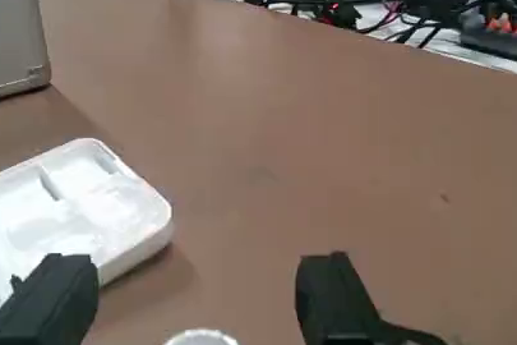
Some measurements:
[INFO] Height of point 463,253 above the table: 0.0 centimetres
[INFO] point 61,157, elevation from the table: 1.9 centimetres
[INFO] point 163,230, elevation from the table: 2.0 centimetres
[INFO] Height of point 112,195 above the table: 2.2 centimetres
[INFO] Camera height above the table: 17.4 centimetres
